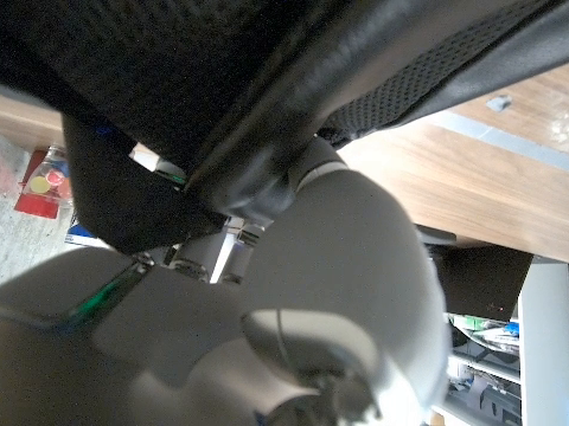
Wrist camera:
The point at (518, 133) or the point at (0, 122): which one is farther away from the camera?
the point at (0, 122)
How long would a straight line from the point at (26, 188) to the point at (0, 122) be (cm)? Roughly is fine. Spell it out.
thirteen centimetres
How far away does the point at (507, 250) sit from the point where this was shot (cm)? Roughly is fine. Spell it out.
seventy-two centimetres
What's the camera's distance to the point at (26, 188) (cm)? Roughly is fine. Spell it out.
fifty-five centimetres
